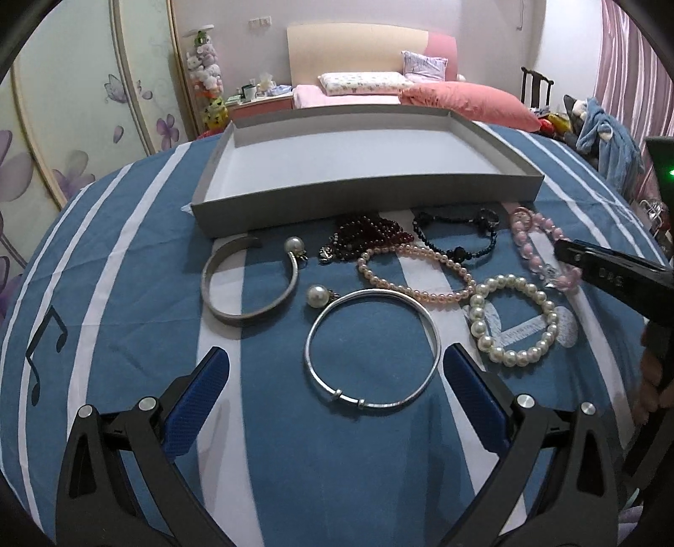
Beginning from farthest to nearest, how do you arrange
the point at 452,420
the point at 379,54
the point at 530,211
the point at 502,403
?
the point at 379,54 > the point at 530,211 > the point at 452,420 > the point at 502,403

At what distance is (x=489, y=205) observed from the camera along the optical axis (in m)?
0.209

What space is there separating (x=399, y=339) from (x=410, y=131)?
0.997ft

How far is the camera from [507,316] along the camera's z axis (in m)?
0.139

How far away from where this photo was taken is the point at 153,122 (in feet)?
3.578

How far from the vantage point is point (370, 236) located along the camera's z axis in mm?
174

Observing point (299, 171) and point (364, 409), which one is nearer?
point (364, 409)

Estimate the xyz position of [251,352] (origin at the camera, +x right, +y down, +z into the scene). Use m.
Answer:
(-0.046, 0.043, 0.132)

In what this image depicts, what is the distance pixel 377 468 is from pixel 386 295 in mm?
96

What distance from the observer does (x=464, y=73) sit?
5.677 feet

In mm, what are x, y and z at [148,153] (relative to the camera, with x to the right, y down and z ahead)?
(-1104, -708, 1114)

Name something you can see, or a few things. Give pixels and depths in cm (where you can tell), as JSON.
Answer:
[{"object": "thin silver bangle", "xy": [373, 349]}, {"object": "shallow grey cardboard tray", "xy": [367, 198], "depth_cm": 18.5}, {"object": "blue-and-white striped cloth", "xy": [127, 236], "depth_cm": 20.1}]

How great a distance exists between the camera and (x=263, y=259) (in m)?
0.173

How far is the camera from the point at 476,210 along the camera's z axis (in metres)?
0.203

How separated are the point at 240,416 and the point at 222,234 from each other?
132mm

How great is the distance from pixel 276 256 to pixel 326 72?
84.64 inches

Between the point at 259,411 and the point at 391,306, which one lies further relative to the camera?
the point at 391,306

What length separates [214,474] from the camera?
8.9cm
